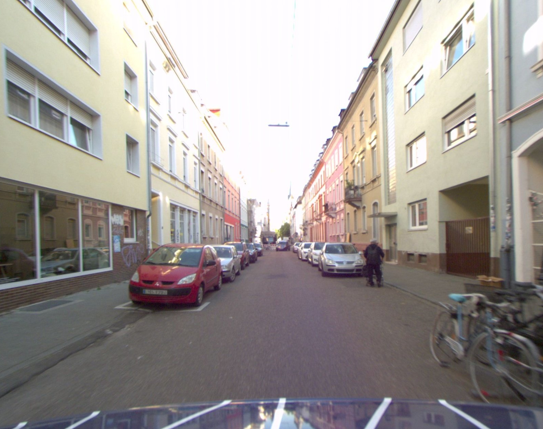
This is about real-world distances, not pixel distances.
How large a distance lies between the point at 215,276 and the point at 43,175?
491 centimetres

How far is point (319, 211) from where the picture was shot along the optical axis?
47326mm

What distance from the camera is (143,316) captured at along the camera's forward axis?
23.4 feet

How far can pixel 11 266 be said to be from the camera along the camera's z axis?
11903 mm

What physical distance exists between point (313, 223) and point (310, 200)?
758cm

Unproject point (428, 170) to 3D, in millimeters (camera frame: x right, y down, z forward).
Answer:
(6341, -1736, 12489)

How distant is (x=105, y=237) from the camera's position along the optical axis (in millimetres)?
10844

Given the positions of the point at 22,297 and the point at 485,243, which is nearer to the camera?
the point at 22,297

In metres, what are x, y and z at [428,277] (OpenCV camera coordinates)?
(6.07, 2.43, 11.54)

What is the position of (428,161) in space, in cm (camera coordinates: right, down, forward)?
(632, -207, 1250)

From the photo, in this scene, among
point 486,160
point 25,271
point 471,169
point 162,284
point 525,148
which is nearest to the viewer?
point 162,284

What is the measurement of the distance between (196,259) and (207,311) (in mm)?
2031

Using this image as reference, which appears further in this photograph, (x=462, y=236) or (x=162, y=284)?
(x=462, y=236)

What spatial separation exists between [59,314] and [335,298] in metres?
6.81

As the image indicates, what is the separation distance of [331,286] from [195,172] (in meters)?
15.7

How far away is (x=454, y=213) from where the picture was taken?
1148 centimetres

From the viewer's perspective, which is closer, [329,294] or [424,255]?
[329,294]

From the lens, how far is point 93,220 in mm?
11446

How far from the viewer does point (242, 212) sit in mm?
49834

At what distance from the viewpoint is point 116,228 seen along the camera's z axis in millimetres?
11395

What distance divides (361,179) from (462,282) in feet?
44.4

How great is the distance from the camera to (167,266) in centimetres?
912

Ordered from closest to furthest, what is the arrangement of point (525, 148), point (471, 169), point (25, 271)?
point (525, 148), point (471, 169), point (25, 271)
